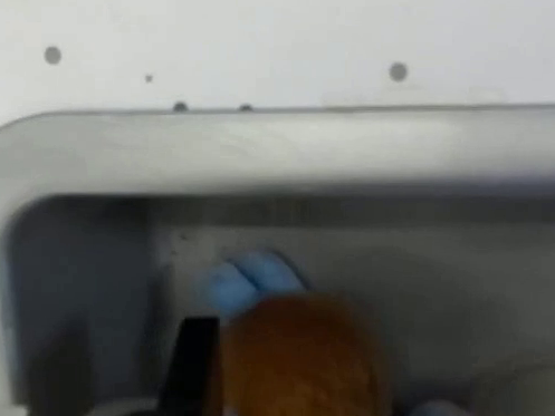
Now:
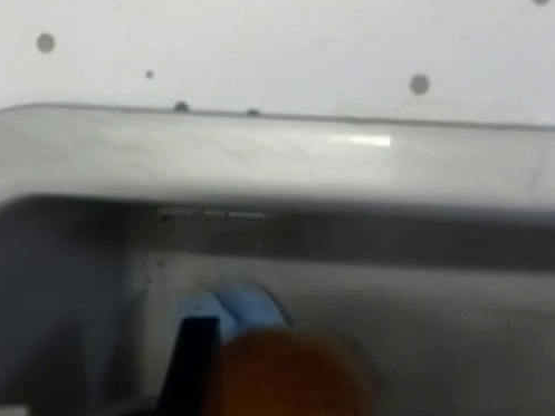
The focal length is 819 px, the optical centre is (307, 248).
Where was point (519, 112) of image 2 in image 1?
[494, 92]
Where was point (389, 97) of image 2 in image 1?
[370, 86]
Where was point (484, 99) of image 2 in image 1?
[459, 82]
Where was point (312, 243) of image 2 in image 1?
[325, 210]
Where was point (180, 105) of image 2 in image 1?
[179, 105]
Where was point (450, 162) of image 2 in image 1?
[431, 143]
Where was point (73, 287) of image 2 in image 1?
[102, 267]
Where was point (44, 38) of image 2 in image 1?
[50, 51]
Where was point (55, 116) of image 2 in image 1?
[66, 122]
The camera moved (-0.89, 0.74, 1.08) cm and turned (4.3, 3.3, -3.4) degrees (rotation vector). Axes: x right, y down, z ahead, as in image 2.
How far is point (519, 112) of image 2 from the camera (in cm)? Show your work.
Same point in image 1: (494, 92)
Lens distortion: small
Corrected for the turn = (494, 92) rotated by (-4.3, -3.3, 3.4) degrees = (450, 166)
Parallax in x = 450 - 519 = -69 px
Pixels from centre = 450 - 307 = 143 px
Depth = (focal length · move right - pixels from centre · move ahead) / parallax = (819 · (-0.89) - 143 · 1.08) / (-69) = (-728.91 - 154.44) / (-69) = -883.35 / (-69) = 12.8 cm
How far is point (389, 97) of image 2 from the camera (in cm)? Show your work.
Same point in image 1: (370, 86)
Lens distortion: small
Corrected for the turn = (370, 86) rotated by (-4.3, -3.3, 3.4) degrees = (330, 152)
Parallax in x = 330 - 389 = -59 px
Pixels from centre = 330 - 307 = 23 px
Depth = (focal length · move right - pixels from centre · move ahead) / parallax = (819 · (-0.89) - 23 · 1.08) / (-59) = (-728.91 - 24.84) / (-59) = -753.75 / (-59) = 12.8 cm
